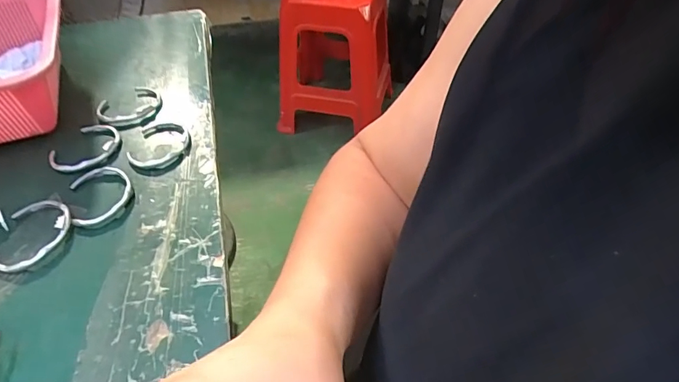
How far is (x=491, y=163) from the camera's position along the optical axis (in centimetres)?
18.3

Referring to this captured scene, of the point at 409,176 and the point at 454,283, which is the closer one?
the point at 454,283

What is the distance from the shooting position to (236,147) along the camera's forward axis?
1535 mm

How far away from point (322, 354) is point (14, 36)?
567mm

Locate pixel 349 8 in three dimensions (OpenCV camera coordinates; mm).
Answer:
(30, -541, 1279)

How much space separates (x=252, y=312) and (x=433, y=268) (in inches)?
36.80

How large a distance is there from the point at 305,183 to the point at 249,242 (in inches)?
10.84

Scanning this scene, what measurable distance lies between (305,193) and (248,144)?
13.60 inches

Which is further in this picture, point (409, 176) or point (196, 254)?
point (196, 254)

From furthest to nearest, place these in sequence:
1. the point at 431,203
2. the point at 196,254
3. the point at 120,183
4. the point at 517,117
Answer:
the point at 120,183 > the point at 196,254 > the point at 431,203 > the point at 517,117

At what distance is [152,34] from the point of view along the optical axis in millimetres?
577

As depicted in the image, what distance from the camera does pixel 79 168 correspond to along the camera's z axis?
40.8 centimetres

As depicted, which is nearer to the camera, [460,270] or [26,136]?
[460,270]

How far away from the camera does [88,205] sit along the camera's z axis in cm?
38.4

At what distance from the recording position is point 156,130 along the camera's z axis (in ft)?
1.455

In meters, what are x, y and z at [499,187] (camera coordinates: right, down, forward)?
(0.066, -0.002, 0.176)

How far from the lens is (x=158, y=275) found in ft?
1.095

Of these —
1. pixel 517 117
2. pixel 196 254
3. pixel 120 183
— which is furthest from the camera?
pixel 120 183

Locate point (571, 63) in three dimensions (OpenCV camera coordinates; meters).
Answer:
(0.093, -0.051, 0.170)

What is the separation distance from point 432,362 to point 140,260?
255 millimetres

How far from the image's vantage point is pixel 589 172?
15.3 cm

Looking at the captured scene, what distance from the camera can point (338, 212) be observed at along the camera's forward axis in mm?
279

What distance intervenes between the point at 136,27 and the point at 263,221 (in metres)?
0.779
